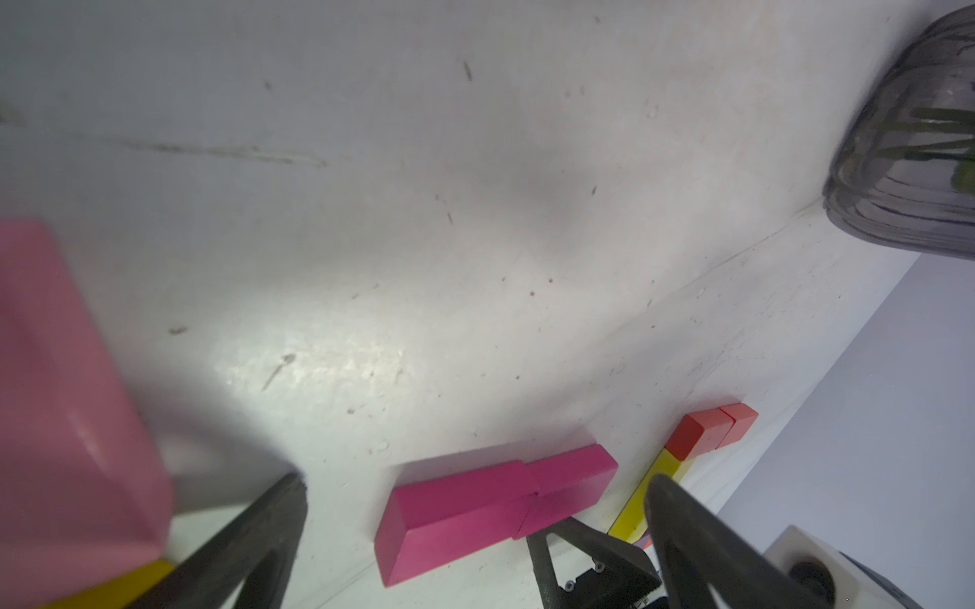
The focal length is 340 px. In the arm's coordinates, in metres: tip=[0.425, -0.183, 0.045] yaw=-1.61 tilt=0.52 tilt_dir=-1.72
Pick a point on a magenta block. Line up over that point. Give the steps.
Magenta block: pixel (448, 516)
Where the gripper would land: (442, 426)
Offset right in the picture ≈ -0.005 m
Offset up in the picture ≈ -0.027 m
Picture right, in the arm's axes = (cos(yaw), sin(yaw)) = (cos(-1.61), sin(-1.61)) = (-0.039, -0.999)
Picture up, in the arm's axes = (-sin(yaw), cos(yaw)) = (0.999, -0.039)
Move = offset right × picture right + offset up × picture up = -0.005 × (-0.039, -0.999) + (-0.027) × (0.999, -0.039) = (-0.027, 0.006) m
Goal = tip + move = (0.425, -0.183) + (-0.027, 0.006) = (0.398, -0.177) m
Distance to move = √((-0.027)² + 0.006²) = 0.028 m
Already lined up (within 0.02 m)? 0.028 ≥ 0.02, so no
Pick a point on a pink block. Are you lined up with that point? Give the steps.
Pink block: pixel (574, 476)
Where the gripper would land: (442, 426)
Offset right in the picture ≈ 0.058 m
Offset up in the picture ≈ -0.055 m
Picture right, in the arm's axes = (cos(yaw), sin(yaw)) = (cos(-1.61), sin(-1.61)) = (-0.039, -0.999)
Picture up, in the arm's axes = (-sin(yaw), cos(yaw)) = (0.999, -0.039)
Move = offset right × picture right + offset up × picture up = 0.058 × (-0.039, -0.999) + (-0.055) × (0.999, -0.039) = (-0.057, -0.056) m
Goal = tip + move = (0.425, -0.183) + (-0.057, -0.056) = (0.368, -0.239) m
Distance to move = √((-0.057)² + (-0.056)²) = 0.080 m
Lined up (within 0.02 m)? 0.080 ≥ 0.02, so no
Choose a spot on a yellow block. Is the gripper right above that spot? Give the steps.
Yellow block: pixel (627, 529)
Where the gripper would land: (442, 426)
Offset right in the picture ≈ 0.147 m
Offset up in the picture ≈ -0.192 m
Picture right, in the arm's axes = (cos(yaw), sin(yaw)) = (cos(-1.61), sin(-1.61)) = (-0.039, -0.999)
Picture up, in the arm's axes = (-sin(yaw), cos(yaw)) = (0.999, -0.039)
Move = offset right × picture right + offset up × picture up = 0.147 × (-0.039, -0.999) + (-0.192) × (0.999, -0.039) = (-0.198, -0.139) m
Goal = tip + move = (0.425, -0.183) + (-0.198, -0.139) = (0.227, -0.322) m
Distance to move = √((-0.198)² + (-0.139)²) = 0.242 m
Lined up (within 0.02 m)? 0.242 ≥ 0.02, so no
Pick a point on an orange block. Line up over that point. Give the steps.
Orange block: pixel (702, 430)
Where the gripper would land: (442, 426)
Offset right in the picture ≈ 0.186 m
Offset up in the picture ≈ -0.102 m
Picture right, in the arm's axes = (cos(yaw), sin(yaw)) = (cos(-1.61), sin(-1.61)) = (-0.039, -0.999)
Picture up, in the arm's axes = (-sin(yaw), cos(yaw)) = (0.999, -0.039)
Move = offset right × picture right + offset up × picture up = 0.186 × (-0.039, -0.999) + (-0.102) × (0.999, -0.039) = (-0.109, -0.182) m
Goal = tip + move = (0.425, -0.183) + (-0.109, -0.182) = (0.316, -0.365) m
Distance to move = √((-0.109)² + (-0.182)²) = 0.212 m
Already lined up (within 0.02 m)? 0.212 ≥ 0.02, so no
